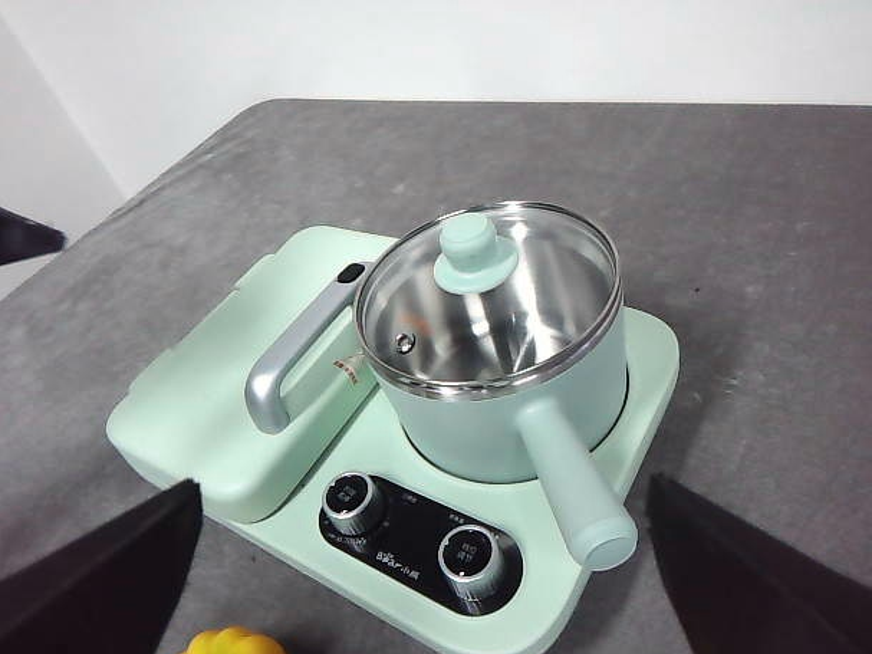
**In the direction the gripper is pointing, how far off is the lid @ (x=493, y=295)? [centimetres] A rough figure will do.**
25

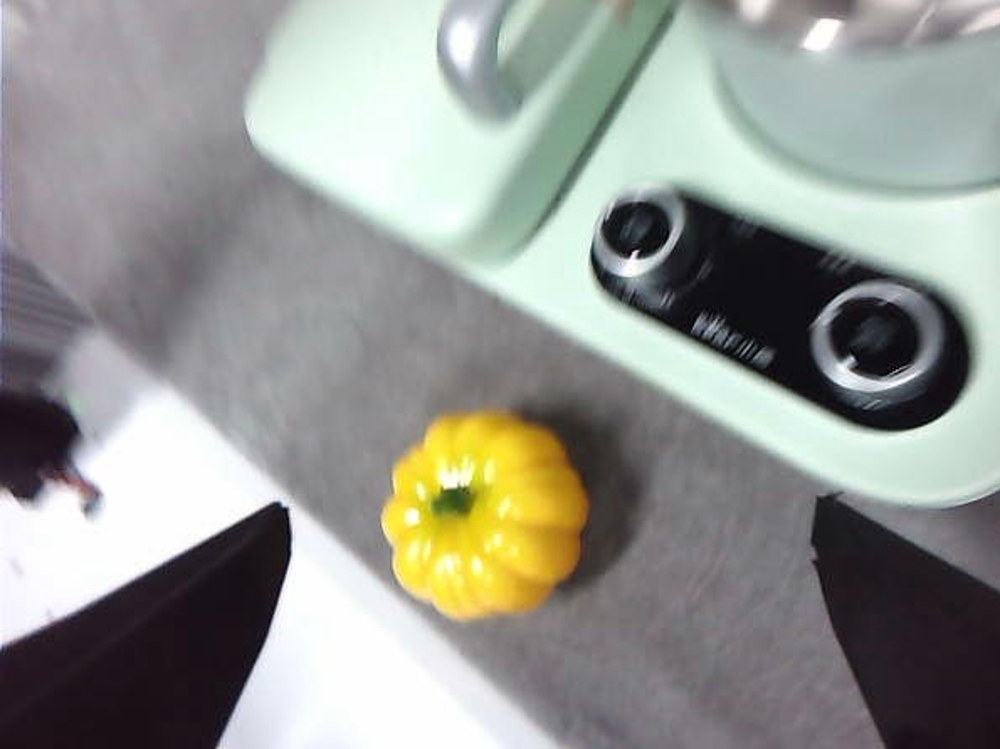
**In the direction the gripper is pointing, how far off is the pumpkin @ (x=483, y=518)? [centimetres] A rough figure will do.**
14

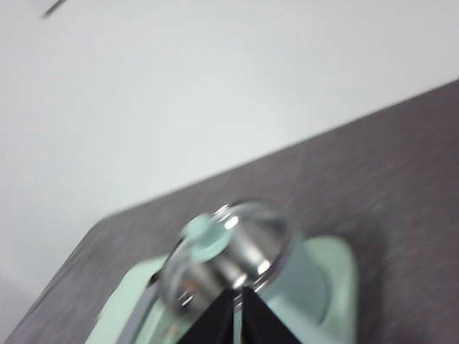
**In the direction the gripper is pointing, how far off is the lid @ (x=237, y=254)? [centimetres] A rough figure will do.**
27

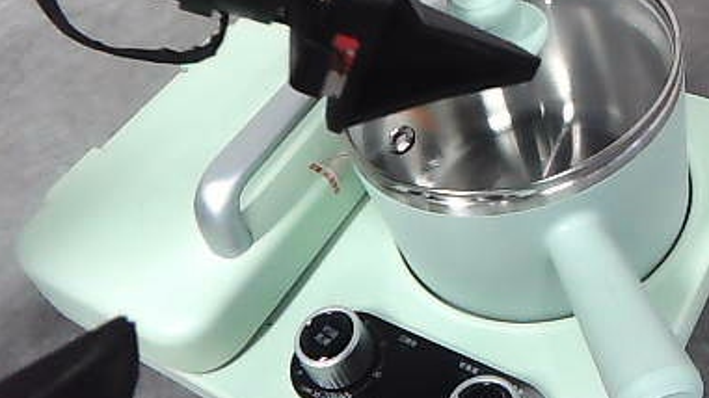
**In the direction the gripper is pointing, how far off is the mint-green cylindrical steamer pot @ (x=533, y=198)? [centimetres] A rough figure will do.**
19

